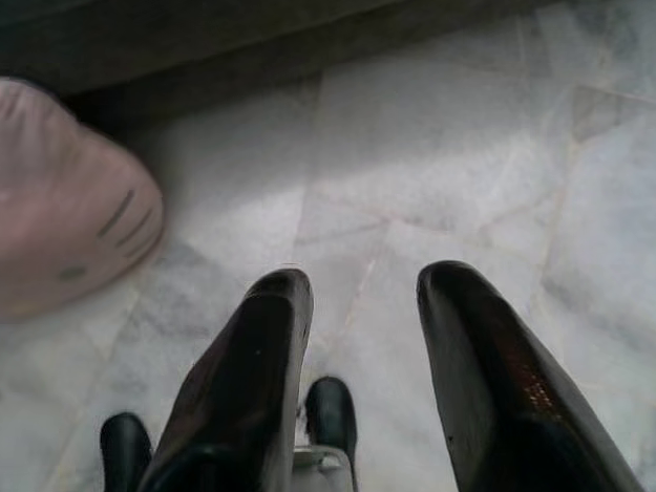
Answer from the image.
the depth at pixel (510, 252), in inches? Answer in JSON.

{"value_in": 25.8}

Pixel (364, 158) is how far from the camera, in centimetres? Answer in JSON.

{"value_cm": 68.8}

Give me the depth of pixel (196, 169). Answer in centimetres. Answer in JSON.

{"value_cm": 71.2}

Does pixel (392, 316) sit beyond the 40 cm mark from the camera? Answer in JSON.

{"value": true}

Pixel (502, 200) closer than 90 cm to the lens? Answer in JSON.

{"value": true}

